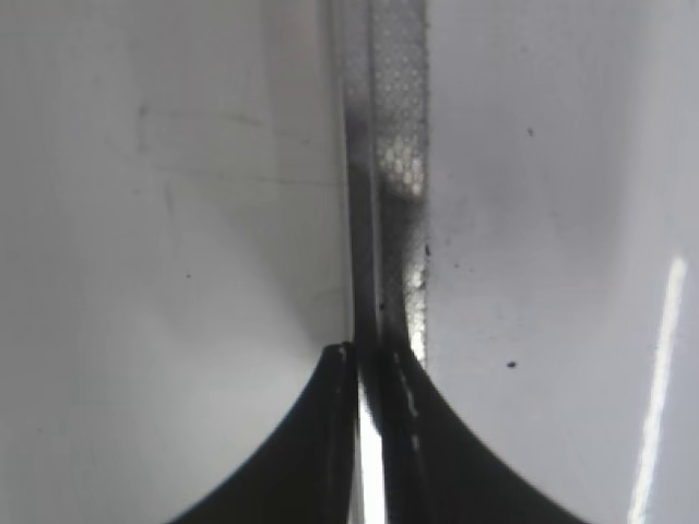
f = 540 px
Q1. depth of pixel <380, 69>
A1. about 0.10 m

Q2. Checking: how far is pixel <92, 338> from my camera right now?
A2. about 0.12 m

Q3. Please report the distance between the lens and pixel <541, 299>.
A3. about 0.12 m

